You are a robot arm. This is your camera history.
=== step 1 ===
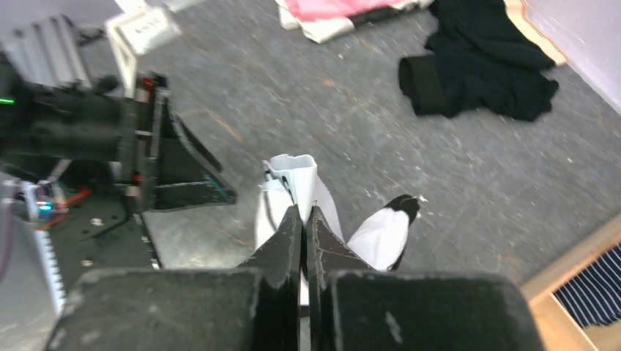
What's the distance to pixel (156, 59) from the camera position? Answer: 52.2 cm.
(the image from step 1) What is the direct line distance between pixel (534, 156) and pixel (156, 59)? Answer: 61.1 cm.
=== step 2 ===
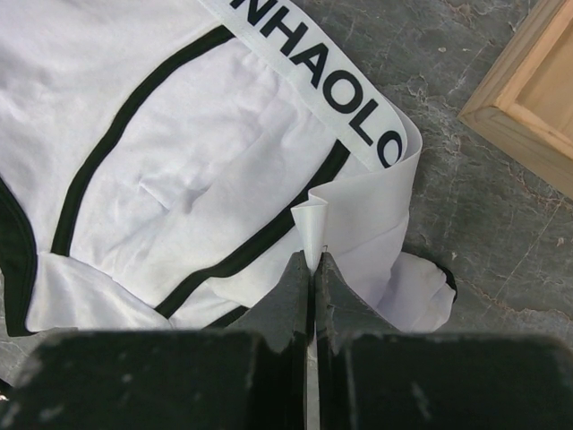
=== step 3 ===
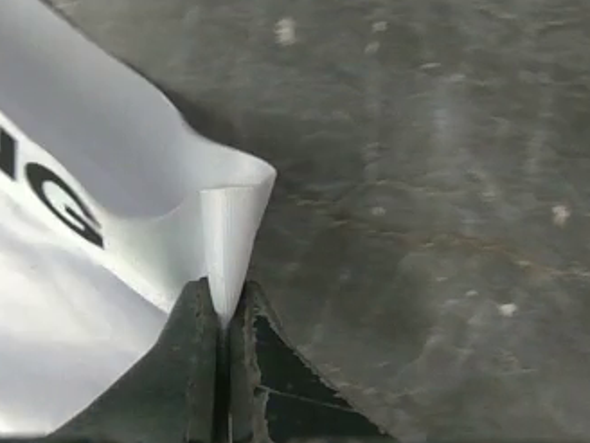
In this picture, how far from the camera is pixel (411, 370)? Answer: 18.2 cm.
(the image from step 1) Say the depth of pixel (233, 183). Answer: 44.8 cm.
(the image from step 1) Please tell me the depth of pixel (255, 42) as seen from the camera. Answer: 53.3 cm.
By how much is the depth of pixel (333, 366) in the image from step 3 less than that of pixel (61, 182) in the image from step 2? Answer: 3.9 cm.
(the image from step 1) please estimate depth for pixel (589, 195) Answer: 44.2 cm.
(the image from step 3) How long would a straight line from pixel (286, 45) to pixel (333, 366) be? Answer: 7.4 cm.
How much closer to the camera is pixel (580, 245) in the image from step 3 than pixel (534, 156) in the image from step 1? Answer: 28.6 cm.
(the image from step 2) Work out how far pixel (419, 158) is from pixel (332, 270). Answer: 11.0 cm.
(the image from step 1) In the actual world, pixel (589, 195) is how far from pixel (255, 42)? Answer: 55.7 cm.
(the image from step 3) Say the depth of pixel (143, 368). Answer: 9.9 cm.
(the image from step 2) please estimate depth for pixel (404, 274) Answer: 19.5 cm.
